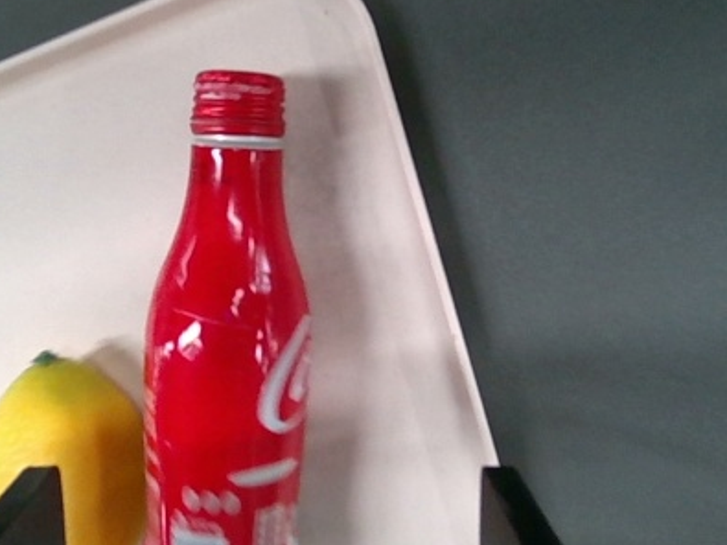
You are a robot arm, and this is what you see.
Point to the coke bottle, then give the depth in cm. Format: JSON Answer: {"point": [227, 400], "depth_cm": 19.0}
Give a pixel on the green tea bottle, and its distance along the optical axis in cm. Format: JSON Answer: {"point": null, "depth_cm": null}
